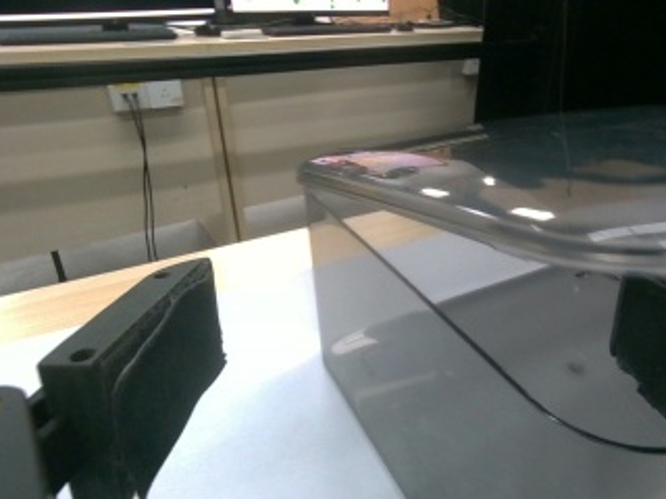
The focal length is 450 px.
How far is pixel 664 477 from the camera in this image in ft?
0.279

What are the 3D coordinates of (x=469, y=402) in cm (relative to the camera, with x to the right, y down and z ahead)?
(3.4, 3.9, 11.1)

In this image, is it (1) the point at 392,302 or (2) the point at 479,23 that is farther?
(2) the point at 479,23

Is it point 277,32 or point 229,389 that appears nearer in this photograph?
point 229,389

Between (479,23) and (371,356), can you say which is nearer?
(371,356)

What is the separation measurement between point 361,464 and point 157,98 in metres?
1.221

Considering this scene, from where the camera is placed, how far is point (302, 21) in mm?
1604

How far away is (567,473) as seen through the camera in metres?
0.089

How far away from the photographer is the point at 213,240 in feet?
5.619

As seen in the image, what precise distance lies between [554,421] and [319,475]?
125mm

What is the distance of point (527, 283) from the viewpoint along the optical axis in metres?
0.292

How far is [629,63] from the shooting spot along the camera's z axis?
1161 millimetres

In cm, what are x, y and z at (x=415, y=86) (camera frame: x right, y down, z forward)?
(29.0, -57.2, 156.2)

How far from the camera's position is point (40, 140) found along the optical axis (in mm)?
1160

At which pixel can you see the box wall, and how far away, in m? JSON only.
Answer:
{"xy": [429, 416], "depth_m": 0.135}

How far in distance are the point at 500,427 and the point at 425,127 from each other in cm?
166.2

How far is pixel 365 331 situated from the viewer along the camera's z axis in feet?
0.549

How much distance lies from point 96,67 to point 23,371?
2.460 feet
